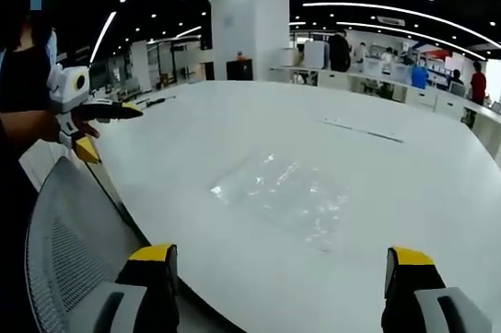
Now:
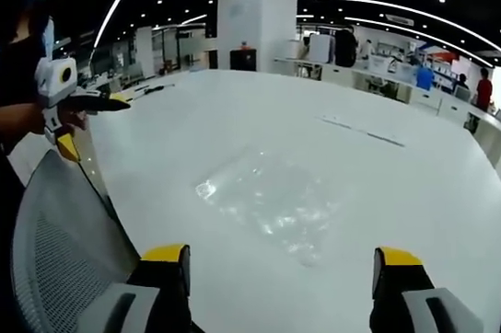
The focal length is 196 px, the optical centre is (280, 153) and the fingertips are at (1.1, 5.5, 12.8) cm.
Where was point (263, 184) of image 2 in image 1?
[274, 183]
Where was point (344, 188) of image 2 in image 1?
[350, 182]
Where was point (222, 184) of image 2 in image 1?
[235, 185]
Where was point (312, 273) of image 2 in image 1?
[327, 260]
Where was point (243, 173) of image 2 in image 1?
[254, 174]
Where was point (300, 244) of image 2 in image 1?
[314, 233]
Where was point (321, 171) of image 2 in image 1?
[327, 169]
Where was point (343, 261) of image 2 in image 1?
[355, 248]
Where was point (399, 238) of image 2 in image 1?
[406, 228]
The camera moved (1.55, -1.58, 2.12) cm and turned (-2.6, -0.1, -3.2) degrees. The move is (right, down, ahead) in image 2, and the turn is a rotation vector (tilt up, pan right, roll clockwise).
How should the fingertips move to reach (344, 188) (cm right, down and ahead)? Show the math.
Match in image 1: (350, 182)
Lens distortion: small
Corrected for the turn = (350, 182) rotated by (2.6, 0.1, 3.2) degrees = (348, 177)
Shift in y = 177 − 188 = -11 px
Pixels from centre = 177 − 153 = 24 px
Depth = (focal length × move down − pixels from centre × move ahead) / shift = (196 × (-1.58) − 24 × 2.12) / (-11) = (-309.68 − 50.88) / (-11) = -360.56 / (-11) = 32.8 cm
Right of the camera ≈ 11.4 cm
Down from the camera ≈ 6.1 cm
Offset = (right, down, depth) − fingertips = (11.4, 6.1, 32.8) − (1.1, 5.5, 12.8) = (10.3, 0.6, 20.0) cm
Between the fingers? no
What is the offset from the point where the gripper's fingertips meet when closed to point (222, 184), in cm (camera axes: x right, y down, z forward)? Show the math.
Match in image 1: (235, 185)
Lens distortion: too large to triangulate
Estimated depth ≈ 32.9 cm
Right of the camera ≈ -10.2 cm
Down from the camera ≈ 5.4 cm
Offset = (right, down, depth) − fingertips = (-10.2, 5.4, 32.9) − (1.1, 5.5, 12.8) = (-11.3, -0.1, 20.1) cm
Between the fingers? no
